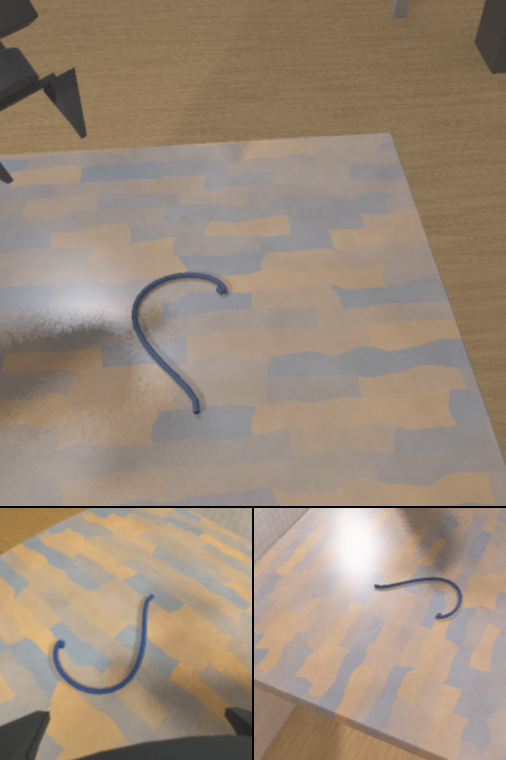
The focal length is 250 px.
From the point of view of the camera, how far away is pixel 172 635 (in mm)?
310

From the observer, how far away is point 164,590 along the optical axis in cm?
35.2

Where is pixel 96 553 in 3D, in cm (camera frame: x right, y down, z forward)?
(-4.8, -13.1, 39.4)

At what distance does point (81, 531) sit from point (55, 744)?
357mm

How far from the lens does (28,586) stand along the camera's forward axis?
13.76 inches

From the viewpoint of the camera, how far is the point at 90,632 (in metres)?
0.308

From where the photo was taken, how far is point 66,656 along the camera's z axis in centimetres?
28.8

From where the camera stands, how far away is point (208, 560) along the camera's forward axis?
0.395 meters

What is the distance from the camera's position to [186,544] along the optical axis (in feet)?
1.367

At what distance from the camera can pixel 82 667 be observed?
0.281 metres

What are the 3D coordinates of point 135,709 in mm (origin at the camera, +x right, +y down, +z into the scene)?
(10, 79, 256)

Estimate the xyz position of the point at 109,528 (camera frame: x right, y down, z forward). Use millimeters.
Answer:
(-29, -193, 436)

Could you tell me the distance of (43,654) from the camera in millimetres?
288
